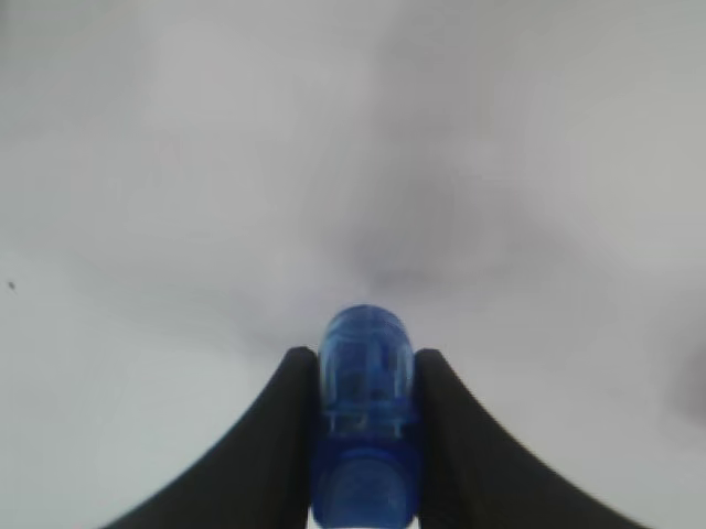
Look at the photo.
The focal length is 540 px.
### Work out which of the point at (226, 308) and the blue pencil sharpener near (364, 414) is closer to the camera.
The blue pencil sharpener near (364, 414).

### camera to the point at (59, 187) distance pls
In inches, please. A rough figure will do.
5 inches.

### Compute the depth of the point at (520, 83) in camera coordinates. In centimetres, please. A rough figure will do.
12 centimetres.

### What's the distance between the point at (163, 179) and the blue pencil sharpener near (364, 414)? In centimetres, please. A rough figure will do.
8 centimetres.

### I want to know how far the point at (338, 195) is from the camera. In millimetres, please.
130 millimetres.

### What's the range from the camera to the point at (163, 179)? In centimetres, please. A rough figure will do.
13 centimetres.

